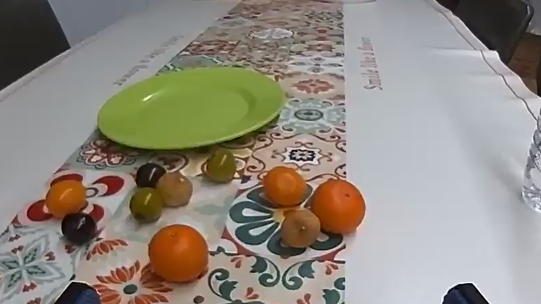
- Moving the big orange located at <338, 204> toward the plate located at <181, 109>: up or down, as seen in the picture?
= up
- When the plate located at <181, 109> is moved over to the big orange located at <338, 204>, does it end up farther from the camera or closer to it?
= closer
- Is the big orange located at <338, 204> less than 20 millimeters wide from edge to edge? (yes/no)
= no
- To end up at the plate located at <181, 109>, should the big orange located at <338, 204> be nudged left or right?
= left
